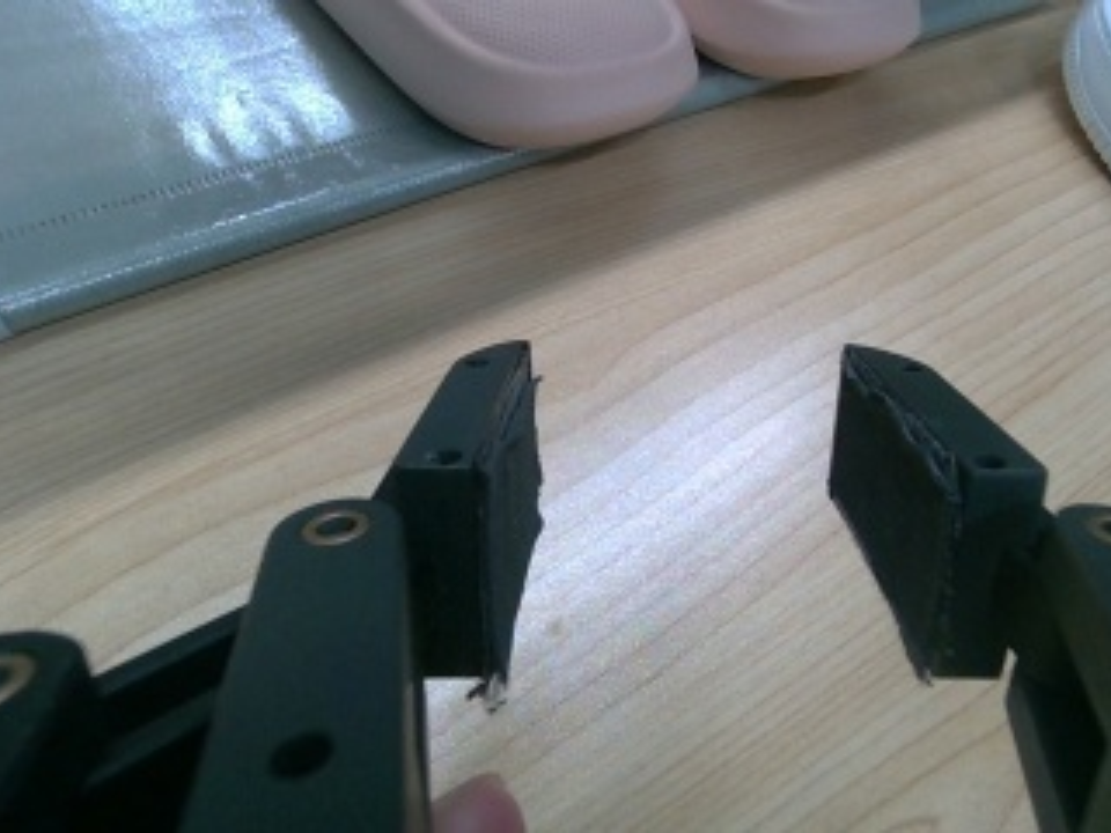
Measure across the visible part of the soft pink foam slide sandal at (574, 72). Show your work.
Real span ≈ 9.1 cm
Edges: (383, 72), (696, 72)
Span in the image = 696 - 383 = 313 px
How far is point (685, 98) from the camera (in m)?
0.253
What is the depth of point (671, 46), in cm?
21.9
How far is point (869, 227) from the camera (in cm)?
24.8
